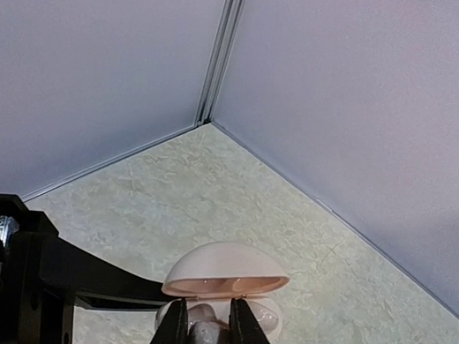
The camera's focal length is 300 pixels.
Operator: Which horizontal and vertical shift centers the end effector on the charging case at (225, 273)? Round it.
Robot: right 1 centimetre / up 1 centimetre
